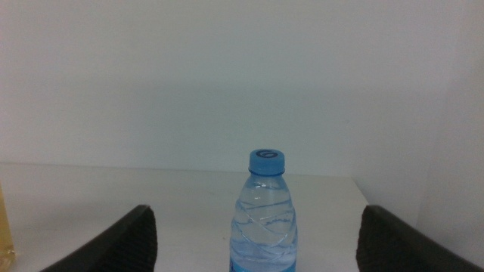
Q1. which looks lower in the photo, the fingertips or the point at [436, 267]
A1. The point at [436, 267] is lower in the photo.

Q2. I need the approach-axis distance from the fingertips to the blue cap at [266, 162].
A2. About 17.1 cm along the axis.

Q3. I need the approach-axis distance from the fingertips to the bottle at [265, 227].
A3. About 15.2 cm along the axis.

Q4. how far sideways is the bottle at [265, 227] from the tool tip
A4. It comes to 1.5 cm right.

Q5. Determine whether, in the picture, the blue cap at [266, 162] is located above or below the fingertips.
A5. The blue cap at [266, 162] appears above the fingertips in the picture.

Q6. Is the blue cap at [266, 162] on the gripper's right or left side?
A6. Going by the photo, right.

